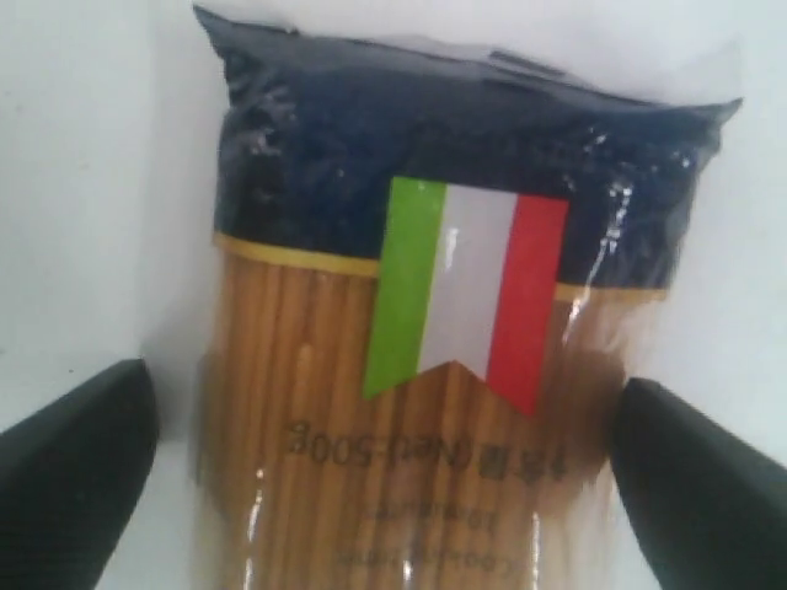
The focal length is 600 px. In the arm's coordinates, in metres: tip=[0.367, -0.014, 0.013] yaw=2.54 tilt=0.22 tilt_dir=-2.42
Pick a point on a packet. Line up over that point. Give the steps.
Packet: at (308, 381)
Where the gripper would land: (399, 439)
Offset right in the picture ≈ -0.017 m
Offset up in the picture ≈ 0.018 m
Picture right, in the arm's axes = (cos(yaw), sin(yaw)) = (cos(2.54), sin(2.54)) = (-0.824, 0.566)
Picture up, in the arm's axes = (-sin(yaw), cos(yaw)) = (-0.566, -0.824)
Move = offset right × picture right + offset up × picture up = -0.017 × (-0.824, 0.566) + 0.018 × (-0.566, -0.824) = (0.004, -0.024) m
Target = tip + move = (0.367, -0.014) + (0.004, -0.024) = (0.371, -0.038) m
Length of the move = √(0.004² + (-0.024)²) = 0.024 m
Lined up already (within 0.02 m)? 0.024 ≥ 0.02, so no
